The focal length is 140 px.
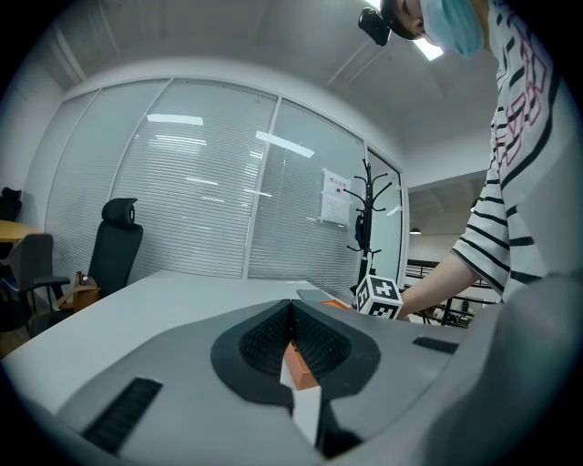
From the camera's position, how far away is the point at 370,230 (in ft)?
3.17

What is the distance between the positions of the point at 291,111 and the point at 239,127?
22.50 inches

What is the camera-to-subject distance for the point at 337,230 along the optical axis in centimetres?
119.9

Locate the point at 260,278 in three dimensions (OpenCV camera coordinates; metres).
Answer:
(-0.223, 0.320, 0.929)

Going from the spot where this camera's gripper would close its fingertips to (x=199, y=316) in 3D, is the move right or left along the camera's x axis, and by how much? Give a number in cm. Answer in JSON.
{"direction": "left", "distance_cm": 30.7}

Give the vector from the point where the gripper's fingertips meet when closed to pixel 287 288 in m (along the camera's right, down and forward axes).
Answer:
(-0.035, 0.290, 0.707)

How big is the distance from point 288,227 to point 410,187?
7.088ft

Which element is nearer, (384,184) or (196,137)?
(196,137)

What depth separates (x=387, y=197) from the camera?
5.439 ft

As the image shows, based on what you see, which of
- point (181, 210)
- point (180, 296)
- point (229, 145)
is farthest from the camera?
point (229, 145)

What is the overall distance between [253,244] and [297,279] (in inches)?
17.17

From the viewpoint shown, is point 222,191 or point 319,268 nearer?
point 222,191

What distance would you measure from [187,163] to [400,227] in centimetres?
258.6

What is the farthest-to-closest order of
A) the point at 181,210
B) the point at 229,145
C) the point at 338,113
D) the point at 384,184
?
1. the point at 384,184
2. the point at 338,113
3. the point at 229,145
4. the point at 181,210

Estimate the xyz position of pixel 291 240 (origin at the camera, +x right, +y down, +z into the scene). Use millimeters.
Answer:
(-5, 59, 1027)

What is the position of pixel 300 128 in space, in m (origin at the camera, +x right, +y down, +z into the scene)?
(0.078, -0.963, 1.090)

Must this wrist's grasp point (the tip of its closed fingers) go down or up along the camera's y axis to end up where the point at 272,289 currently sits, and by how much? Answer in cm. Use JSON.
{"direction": "down", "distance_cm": 27.5}

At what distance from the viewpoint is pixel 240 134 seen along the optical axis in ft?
2.90

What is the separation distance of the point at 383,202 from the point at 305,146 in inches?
49.06

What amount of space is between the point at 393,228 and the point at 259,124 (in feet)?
6.63

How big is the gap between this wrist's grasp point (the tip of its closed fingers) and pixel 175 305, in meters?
0.54

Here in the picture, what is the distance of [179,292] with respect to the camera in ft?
1.54

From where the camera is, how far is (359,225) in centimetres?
101.9

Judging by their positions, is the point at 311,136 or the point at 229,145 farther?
the point at 311,136

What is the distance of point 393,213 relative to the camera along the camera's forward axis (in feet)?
5.58

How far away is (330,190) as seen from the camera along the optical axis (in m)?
1.17

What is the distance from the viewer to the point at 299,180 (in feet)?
3.50
